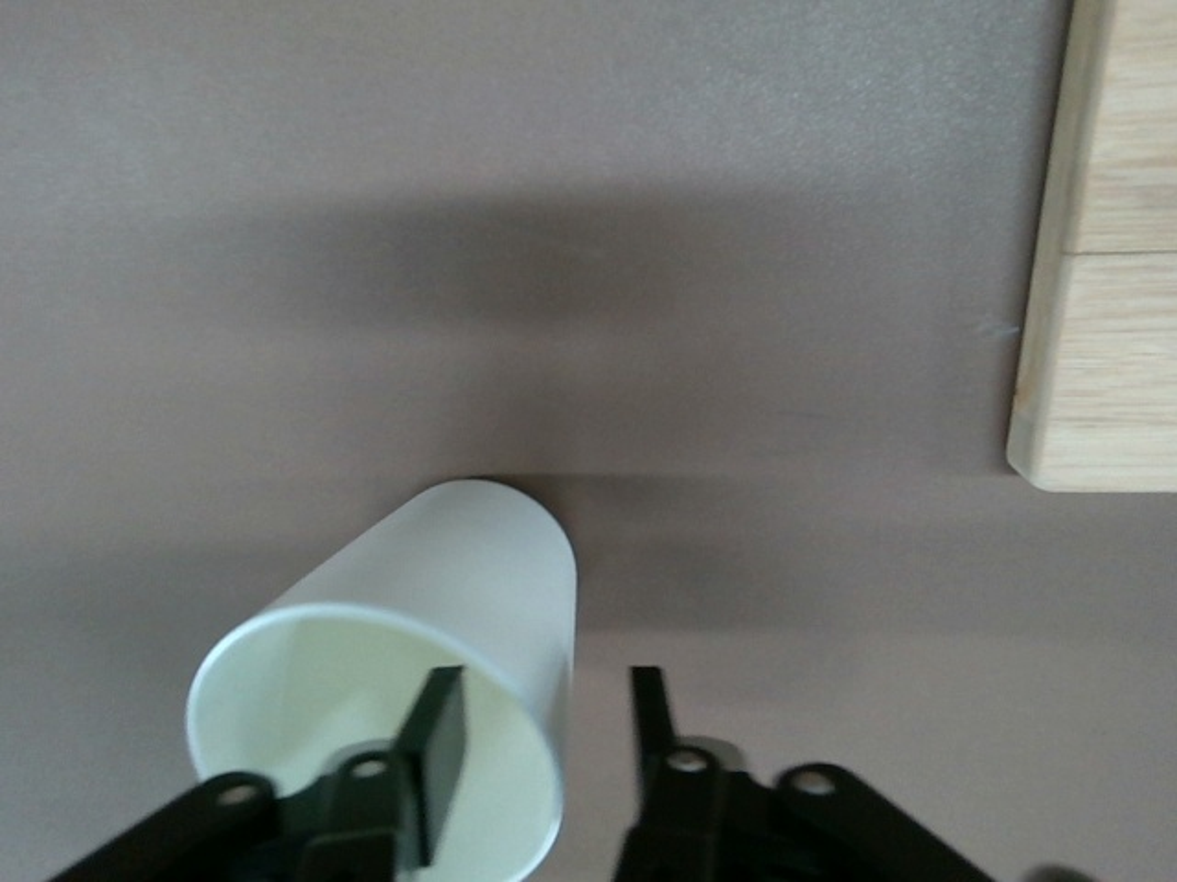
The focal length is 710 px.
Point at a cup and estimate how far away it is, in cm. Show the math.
Pixel: (464, 577)
Endpoints: (202, 663), (569, 688)
Apparent size = √((569 - 202)² + (688 - 663)²) = 368 px
True size ≈ 7.1 cm
Depth = focal length × true size / apparent size = 710 × 7.1 / 368 = 13.7 cm
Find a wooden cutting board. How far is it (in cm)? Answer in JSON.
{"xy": [1093, 427], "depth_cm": 16.6}
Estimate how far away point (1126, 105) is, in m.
0.144
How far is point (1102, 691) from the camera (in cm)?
20.2
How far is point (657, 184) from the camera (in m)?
0.171
